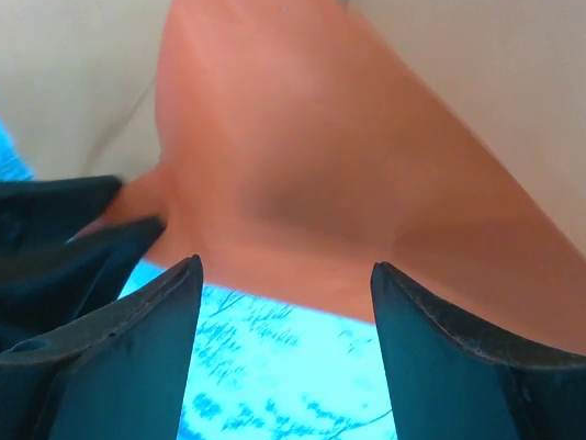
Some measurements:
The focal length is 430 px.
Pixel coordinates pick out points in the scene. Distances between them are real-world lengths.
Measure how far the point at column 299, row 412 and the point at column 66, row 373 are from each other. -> 0.193 m
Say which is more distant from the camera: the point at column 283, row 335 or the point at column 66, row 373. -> the point at column 283, row 335
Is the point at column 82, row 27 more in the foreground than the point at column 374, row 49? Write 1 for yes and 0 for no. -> 0
